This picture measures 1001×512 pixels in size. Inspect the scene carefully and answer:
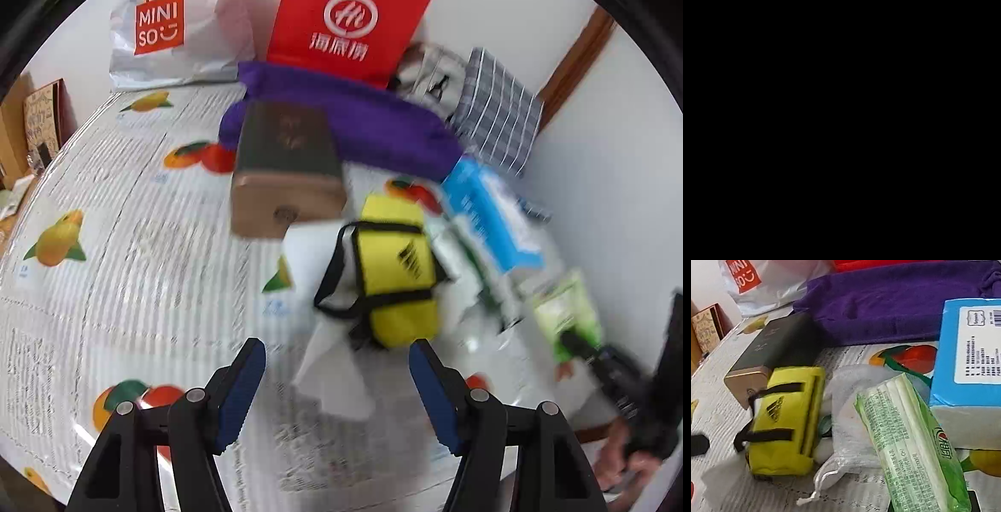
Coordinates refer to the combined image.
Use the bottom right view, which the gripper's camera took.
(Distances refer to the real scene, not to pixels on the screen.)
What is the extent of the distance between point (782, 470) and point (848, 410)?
0.08m

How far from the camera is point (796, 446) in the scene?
22.9 centimetres

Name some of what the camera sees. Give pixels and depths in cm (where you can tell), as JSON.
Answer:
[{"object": "purple cloth", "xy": [900, 299], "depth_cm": 44.0}, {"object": "blue tissue pack", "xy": [989, 372], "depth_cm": 18.5}, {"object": "green tissue pack", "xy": [914, 459], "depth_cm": 8.8}, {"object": "white mesh bag", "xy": [848, 431]}]

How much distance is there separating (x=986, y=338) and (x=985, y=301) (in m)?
0.07

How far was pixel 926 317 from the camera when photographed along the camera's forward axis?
0.32 m

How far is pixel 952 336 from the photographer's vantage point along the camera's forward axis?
232mm

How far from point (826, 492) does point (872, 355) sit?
0.603 ft

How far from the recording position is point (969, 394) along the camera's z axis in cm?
17.8

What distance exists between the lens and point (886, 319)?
336 millimetres

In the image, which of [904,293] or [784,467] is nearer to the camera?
[784,467]

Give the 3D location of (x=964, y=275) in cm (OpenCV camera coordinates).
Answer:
(18.6, -19.7, 42.6)

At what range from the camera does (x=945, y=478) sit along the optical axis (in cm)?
8.2

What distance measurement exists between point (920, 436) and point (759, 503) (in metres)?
0.21

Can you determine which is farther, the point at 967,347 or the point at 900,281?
the point at 900,281

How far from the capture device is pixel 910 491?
3.26 inches

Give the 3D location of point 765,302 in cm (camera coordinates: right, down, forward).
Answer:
(-19.0, -18.7, 59.6)

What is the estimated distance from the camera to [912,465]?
8.7cm

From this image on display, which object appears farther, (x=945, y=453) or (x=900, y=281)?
(x=900, y=281)
